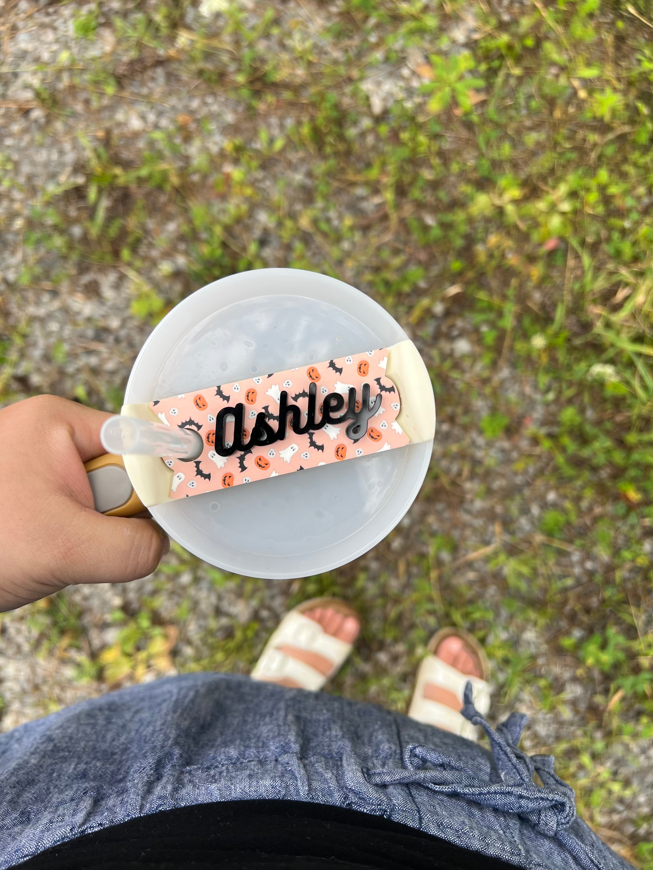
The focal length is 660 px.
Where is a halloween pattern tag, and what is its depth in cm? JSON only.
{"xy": [270, 428], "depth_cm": 21.1}
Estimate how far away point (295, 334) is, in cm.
23.0
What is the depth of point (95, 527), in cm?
20.7
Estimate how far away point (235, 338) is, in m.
0.230
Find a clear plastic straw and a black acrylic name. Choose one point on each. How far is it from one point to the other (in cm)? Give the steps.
Clear plastic straw: at (149, 438), depth ≈ 18.4 cm
Black acrylic name: at (284, 410), depth ≈ 21.1 cm
Gap in the image plane ≈ 3.7 cm
Depth gap = 21.1 - 18.4 = 2.7 cm
Distance = √(gap in the image plane² + depth gap²) = √(3.7² + 2.7²) = 4.6 cm
